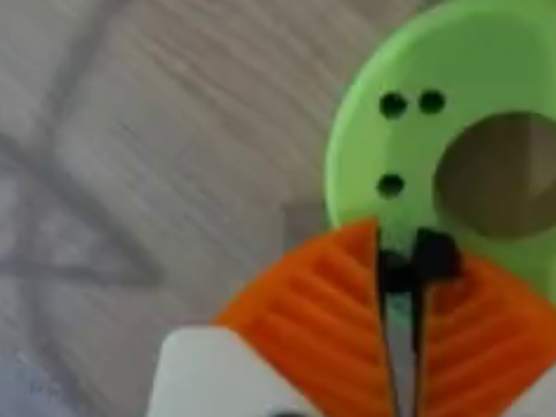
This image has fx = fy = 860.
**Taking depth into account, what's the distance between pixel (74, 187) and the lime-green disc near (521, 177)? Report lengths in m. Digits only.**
0.115

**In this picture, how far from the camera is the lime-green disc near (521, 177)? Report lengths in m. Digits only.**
0.201

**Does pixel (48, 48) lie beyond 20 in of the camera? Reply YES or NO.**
NO

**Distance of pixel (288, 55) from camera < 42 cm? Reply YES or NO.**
YES

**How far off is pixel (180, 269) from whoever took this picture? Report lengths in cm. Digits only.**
23.5

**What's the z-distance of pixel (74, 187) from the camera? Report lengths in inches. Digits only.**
9.2

